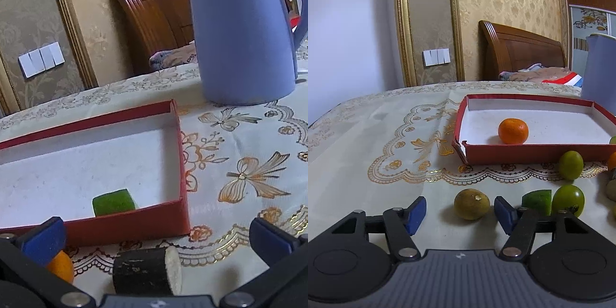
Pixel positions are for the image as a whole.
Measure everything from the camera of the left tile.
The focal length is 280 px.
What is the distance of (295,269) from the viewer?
0.07 meters

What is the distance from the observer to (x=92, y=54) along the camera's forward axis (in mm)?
1145

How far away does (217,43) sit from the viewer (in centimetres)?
35.0

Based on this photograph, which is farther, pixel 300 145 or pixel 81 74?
pixel 81 74

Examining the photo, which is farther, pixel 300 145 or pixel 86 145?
pixel 86 145

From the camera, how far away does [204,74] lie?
400mm

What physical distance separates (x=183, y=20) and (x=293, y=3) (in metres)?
1.76

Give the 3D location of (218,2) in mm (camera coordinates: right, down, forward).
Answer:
(84, -197, 318)

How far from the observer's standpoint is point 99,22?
3.721ft

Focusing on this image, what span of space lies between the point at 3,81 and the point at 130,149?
2.612 ft

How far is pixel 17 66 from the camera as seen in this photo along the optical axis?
0.91 metres

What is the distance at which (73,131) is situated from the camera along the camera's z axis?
1.199 ft

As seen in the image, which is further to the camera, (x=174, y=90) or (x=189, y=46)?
(x=189, y=46)

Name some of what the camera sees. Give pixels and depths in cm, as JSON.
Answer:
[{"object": "green wedge", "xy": [114, 201], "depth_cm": 19.9}]

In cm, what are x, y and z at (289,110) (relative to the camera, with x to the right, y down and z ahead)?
(16.8, -5.4, 31.6)

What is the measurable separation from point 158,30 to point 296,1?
2111 millimetres

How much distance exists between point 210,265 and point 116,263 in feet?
0.20

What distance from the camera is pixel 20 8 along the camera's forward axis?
2.814 ft
